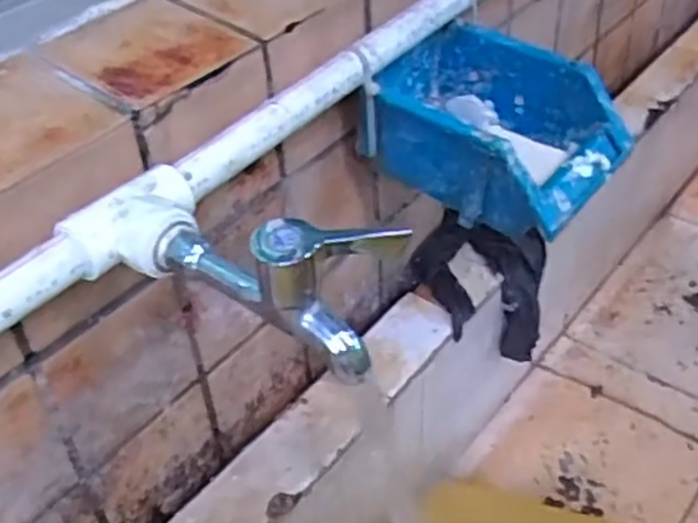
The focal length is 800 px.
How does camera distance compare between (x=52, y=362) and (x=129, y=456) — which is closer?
(x=52, y=362)

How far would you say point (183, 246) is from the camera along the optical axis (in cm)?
40.0

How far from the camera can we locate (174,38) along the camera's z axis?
0.484 metres

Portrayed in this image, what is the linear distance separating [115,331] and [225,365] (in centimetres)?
12.2

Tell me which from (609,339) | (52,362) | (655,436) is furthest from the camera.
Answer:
(609,339)

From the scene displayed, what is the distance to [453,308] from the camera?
693mm

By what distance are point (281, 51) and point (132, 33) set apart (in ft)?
0.309

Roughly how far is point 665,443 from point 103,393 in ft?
1.916

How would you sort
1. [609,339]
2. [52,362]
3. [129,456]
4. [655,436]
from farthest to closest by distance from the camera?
[609,339]
[655,436]
[129,456]
[52,362]

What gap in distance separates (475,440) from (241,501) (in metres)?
0.328

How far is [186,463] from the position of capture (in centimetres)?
58.4

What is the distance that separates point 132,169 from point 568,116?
1.105 feet

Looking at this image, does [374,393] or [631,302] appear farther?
[631,302]

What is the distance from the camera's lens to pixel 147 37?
0.481 metres

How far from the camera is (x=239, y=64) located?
0.483m

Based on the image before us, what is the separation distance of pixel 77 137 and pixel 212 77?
96 mm

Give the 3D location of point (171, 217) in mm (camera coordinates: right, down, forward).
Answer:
(-91, -23, 405)

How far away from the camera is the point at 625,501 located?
0.769 m

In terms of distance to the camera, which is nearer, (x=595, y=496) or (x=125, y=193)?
(x=125, y=193)

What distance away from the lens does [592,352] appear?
902 millimetres

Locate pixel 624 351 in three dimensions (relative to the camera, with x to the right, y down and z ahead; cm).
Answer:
(30.8, 10.1, 90.8)

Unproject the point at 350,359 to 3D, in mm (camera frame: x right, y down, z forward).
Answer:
(0, 45, 363)

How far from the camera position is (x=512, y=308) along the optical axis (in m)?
0.740
